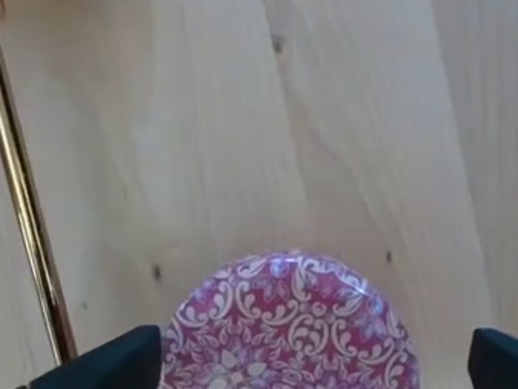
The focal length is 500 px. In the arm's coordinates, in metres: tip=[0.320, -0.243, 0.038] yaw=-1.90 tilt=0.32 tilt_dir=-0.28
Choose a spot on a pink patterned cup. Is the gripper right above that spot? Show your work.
Pink patterned cup: pixel (288, 382)
Spot straight below the gripper: (313, 347)
Error right in the picture ~ -0.006 m
Error up in the picture ~ -0.008 m
Picture right, in the arm's axes = (cos(yaw), sin(yaw)) = (cos(-1.90), sin(-1.90)) = (-0.323, -0.946)
Picture up, in the arm's axes = (-sin(yaw), cos(yaw)) = (0.946, -0.323)
Move = error right * picture right + error up * picture up = -0.006 * (-0.323, -0.946) + (-0.008) * (0.946, -0.323) = (-0.006, 0.008) m
New position = tip + move = (0.320, -0.243) + (-0.006, 0.008) = (0.314, -0.235) m
Length of the move = sqrt((-0.006)**2 + 0.008**2) = 0.010 m
Lined up (within 0.02 m)? 0.010 < 0.02, so yes
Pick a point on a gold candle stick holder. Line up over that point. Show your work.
Gold candle stick holder: pixel (17, 163)
Spot straight below the gripper: (313, 347)
Error right in the picture ~ -0.071 m
Error up in the picture ~ 0.042 m
Picture right, in the arm's axes = (cos(yaw), sin(yaw)) = (cos(-1.90), sin(-1.90)) = (-0.323, -0.946)
Picture up, in the arm's axes = (-sin(yaw), cos(yaw)) = (0.946, -0.323)
Move = error right * picture right + error up * picture up = -0.071 * (-0.323, -0.946) + 0.042 * (0.946, -0.323) = (0.063, 0.054) m
New position = tip + move = (0.320, -0.243) + (0.063, 0.054) = (0.383, -0.189) m
Length of the move = sqrt(0.063**2 + 0.054**2) = 0.083 m
Lined up before moving (within 0.02 m)? 0.083 >= 0.02, so no
